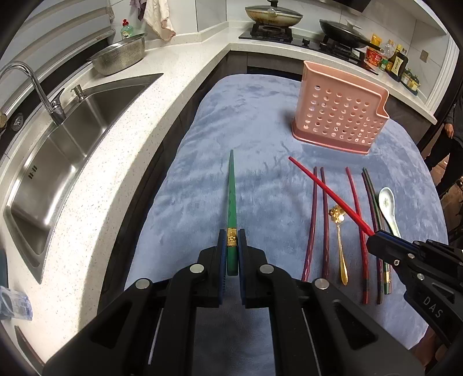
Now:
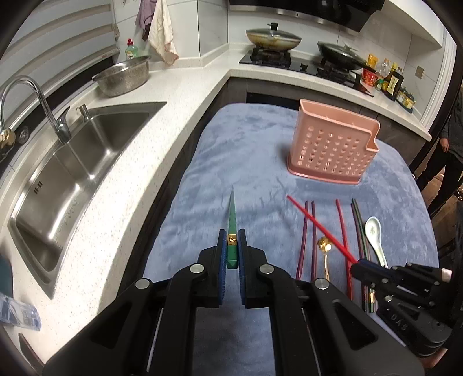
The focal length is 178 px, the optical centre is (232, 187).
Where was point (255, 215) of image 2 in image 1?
[259, 181]
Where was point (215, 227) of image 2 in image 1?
[213, 194]
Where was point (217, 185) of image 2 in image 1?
[216, 150]
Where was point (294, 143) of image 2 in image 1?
[299, 108]
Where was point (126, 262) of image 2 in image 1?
[114, 237]
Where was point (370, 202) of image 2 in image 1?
[381, 173]
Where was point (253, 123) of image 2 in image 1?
[255, 92]
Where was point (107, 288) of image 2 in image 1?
[93, 267]
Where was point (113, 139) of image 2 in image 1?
[108, 116]
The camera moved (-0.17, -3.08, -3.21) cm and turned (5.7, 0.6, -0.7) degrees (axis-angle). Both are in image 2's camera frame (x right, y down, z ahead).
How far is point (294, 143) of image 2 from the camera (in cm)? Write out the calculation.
Same point in image 1: (299, 108)
Lens distortion: too large to triangulate
Estimated depth ≈ 33.3 cm
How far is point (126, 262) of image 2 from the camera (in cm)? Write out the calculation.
Same point in image 1: (114, 237)
Lens distortion: too large to triangulate
Estimated depth ≈ 23.2 cm
